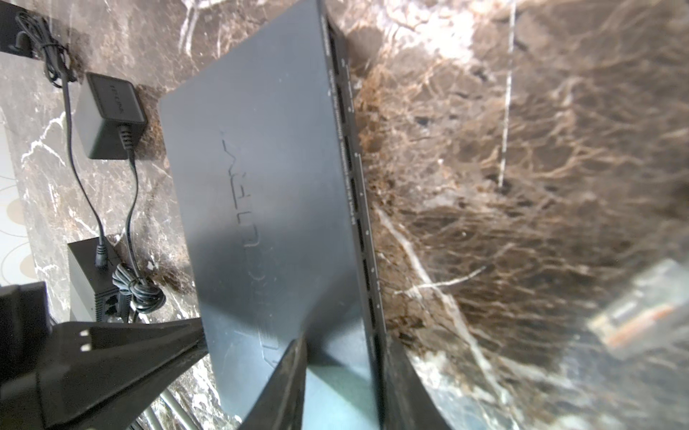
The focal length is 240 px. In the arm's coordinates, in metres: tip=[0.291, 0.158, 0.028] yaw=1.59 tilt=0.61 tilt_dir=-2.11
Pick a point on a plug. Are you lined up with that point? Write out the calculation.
Plug: pixel (108, 108)
Spot straight below the gripper: (341, 351)
Gap right in the image ~ -0.181 m
Gap up in the image ~ 0.106 m
Image right, in the arm's axes = (cos(yaw), sin(yaw)) = (cos(1.59), sin(1.59)) = (-0.019, 1.000)
Image up, in the arm's axes = (-sin(yaw), cos(yaw)) = (-1.000, -0.019)
Move = gap right * image right + gap up * image up = -0.181 * (-0.019, 1.000) + 0.106 * (-1.000, -0.019) = (-0.103, -0.183) m
Target = tip + move = (0.291, 0.158) + (-0.103, -0.183) = (0.188, -0.025) m
Distance to move = sqrt((-0.103)**2 + (-0.183)**2) = 0.210 m
Lined up (within 0.02 m)? 0.210 >= 0.02, so no
